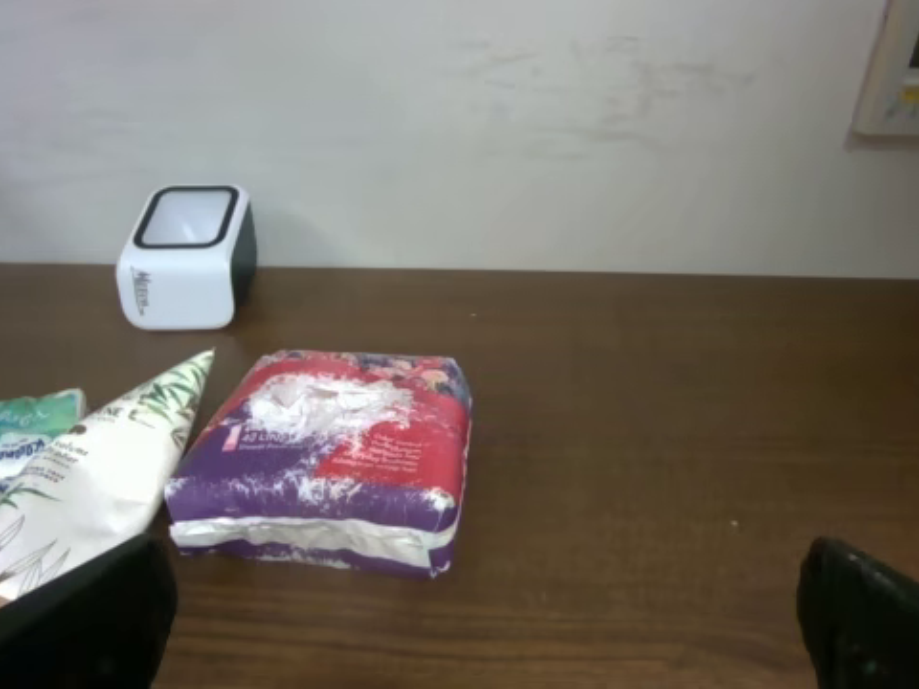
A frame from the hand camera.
- Is the green packet at column 27, row 420 most distant from the right or left edge of the photo?
a: left
b: right
- b
- Scanning sideways across the image, starting from which edge, right or left, would the green packet at column 27, row 420 turn up sooner?
a: left
b: right
- a
